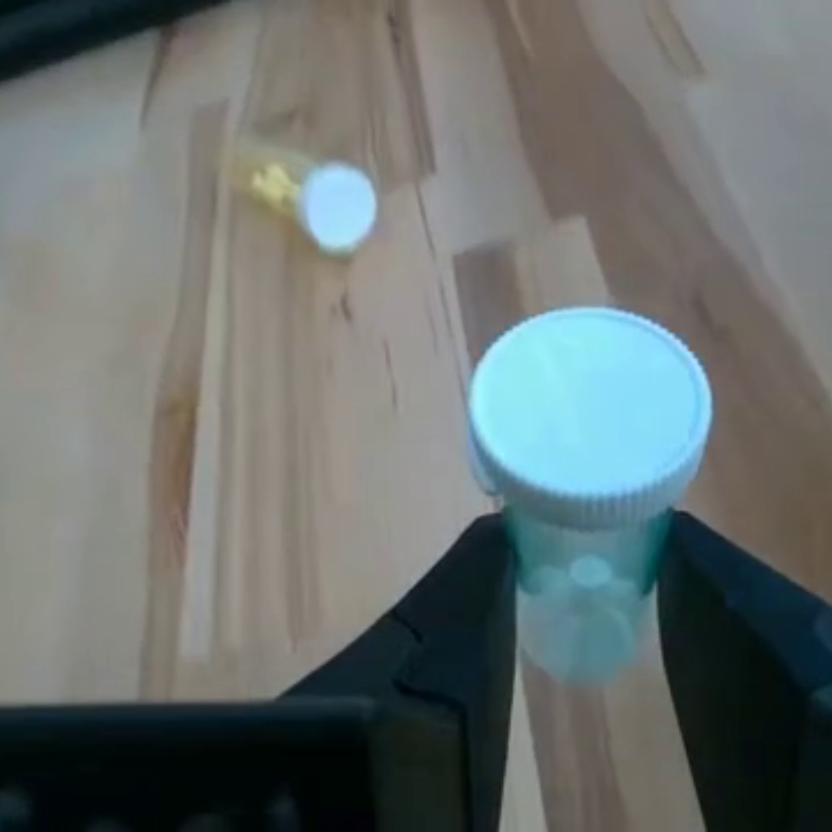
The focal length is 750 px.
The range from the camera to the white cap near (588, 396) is 0.080 m.
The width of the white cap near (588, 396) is 0.025 m.
